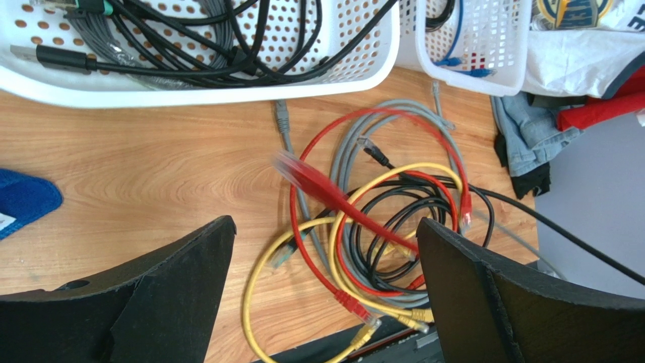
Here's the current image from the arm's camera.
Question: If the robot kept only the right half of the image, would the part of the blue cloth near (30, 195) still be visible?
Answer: no

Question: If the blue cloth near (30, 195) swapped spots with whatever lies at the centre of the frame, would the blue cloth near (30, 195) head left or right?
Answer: right

